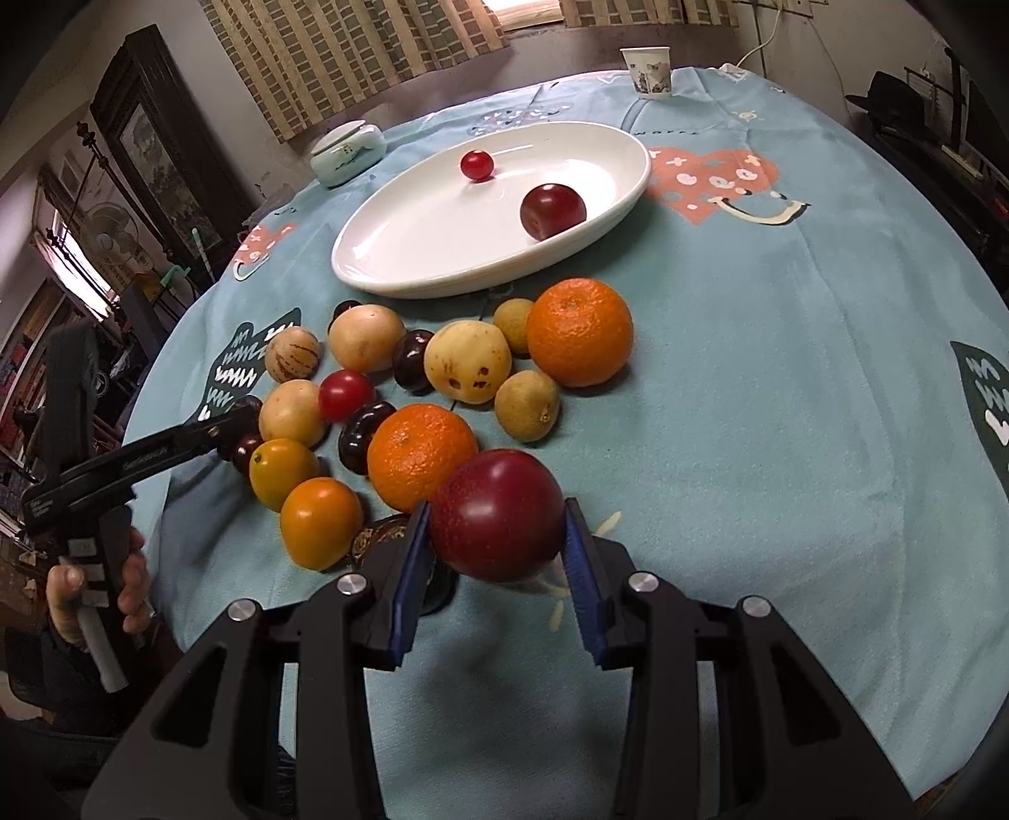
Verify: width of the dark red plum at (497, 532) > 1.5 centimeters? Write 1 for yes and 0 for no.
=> 1
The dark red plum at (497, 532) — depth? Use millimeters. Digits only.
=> 96
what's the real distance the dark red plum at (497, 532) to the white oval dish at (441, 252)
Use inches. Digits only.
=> 9.1
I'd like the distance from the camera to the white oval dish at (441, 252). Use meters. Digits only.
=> 0.266
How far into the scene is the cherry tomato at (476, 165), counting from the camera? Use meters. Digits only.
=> 0.302
